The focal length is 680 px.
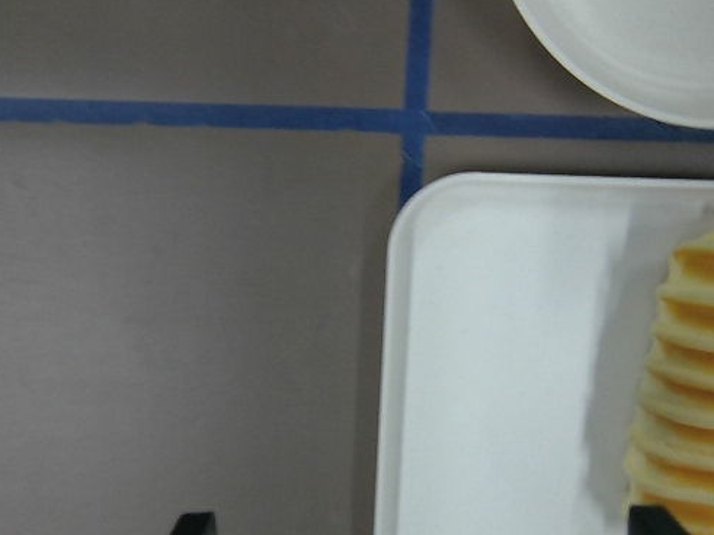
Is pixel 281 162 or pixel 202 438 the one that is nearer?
pixel 281 162

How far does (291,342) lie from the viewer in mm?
308

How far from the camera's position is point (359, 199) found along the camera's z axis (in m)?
0.295

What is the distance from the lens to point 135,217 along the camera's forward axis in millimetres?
298

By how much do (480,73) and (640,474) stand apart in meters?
0.185

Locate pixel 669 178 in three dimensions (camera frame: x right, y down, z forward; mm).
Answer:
(135, -39, 291)

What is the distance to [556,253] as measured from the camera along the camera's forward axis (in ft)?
0.971

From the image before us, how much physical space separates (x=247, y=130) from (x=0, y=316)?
0.141 metres

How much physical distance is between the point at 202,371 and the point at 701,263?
218mm

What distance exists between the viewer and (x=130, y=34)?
0.283 meters

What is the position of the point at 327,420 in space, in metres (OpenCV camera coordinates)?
(-0.014, 0.072, 0.315)

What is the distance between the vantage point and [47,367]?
31.1 centimetres

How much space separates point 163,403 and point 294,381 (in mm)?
62

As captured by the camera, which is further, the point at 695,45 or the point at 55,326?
the point at 55,326

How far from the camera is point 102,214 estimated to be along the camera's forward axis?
0.977ft

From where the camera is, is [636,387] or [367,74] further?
[636,387]

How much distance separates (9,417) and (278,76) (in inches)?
7.90

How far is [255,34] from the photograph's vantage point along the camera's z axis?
283 mm

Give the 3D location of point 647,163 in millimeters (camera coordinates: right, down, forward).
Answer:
(125, -45, 290)

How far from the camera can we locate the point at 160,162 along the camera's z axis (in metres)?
0.293

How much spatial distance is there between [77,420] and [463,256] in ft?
0.635
